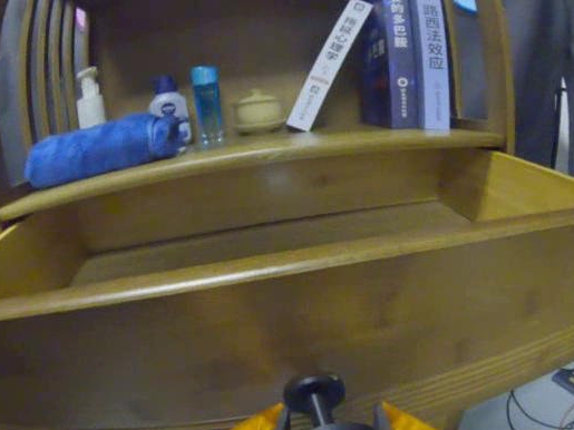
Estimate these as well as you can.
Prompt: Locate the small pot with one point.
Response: 258,111

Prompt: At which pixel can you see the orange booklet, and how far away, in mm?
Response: I'd need a view that shows the orange booklet, and this one doesn't.

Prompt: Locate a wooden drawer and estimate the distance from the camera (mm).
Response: 283,303, 122 mm

